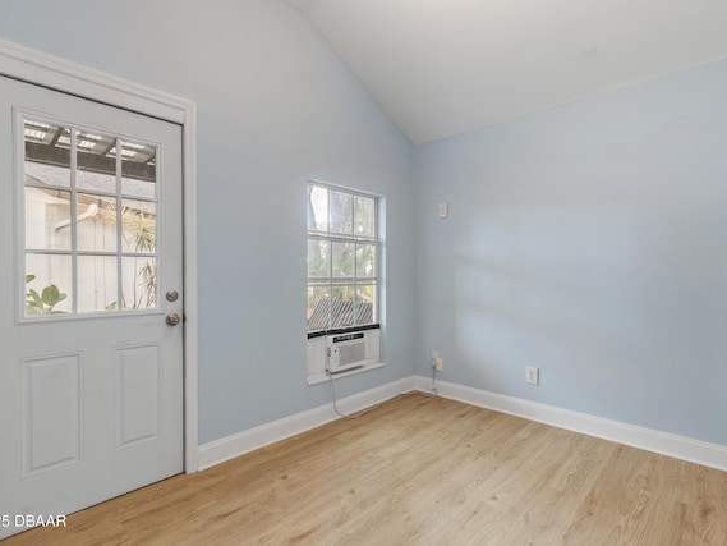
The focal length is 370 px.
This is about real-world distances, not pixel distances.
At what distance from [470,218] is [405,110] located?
1138 millimetres

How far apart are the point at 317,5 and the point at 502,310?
2.71 m

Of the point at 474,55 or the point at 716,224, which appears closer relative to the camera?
the point at 716,224

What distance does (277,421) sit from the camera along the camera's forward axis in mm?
2591

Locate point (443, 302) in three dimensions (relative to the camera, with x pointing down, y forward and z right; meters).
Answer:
(0.28, 3.54, 0.77)

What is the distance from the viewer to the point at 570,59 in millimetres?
2505

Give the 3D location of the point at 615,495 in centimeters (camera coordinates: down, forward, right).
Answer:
(117, 194, 133)

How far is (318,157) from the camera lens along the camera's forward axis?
2.86 meters

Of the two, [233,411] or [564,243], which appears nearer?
[233,411]

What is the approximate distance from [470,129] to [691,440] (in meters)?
2.77

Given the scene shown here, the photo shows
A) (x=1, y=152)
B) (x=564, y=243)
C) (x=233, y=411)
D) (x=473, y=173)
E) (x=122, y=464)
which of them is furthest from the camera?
(x=473, y=173)

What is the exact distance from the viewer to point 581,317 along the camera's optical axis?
107 inches

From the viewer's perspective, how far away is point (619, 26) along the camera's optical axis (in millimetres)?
2234

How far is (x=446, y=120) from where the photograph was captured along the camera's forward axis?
10.9 feet

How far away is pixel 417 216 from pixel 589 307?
1.74 meters

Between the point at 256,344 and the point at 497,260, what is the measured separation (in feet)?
6.75

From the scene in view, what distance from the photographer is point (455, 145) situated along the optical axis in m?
3.43

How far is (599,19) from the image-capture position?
7.34 feet

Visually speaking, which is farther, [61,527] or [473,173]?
[473,173]

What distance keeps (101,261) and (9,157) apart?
1.82ft

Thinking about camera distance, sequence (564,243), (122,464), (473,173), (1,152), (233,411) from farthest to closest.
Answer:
1. (473,173)
2. (564,243)
3. (233,411)
4. (122,464)
5. (1,152)

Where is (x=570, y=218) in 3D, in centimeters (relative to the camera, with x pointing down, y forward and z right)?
(-41, 278, 156)

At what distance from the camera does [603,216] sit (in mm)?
2627
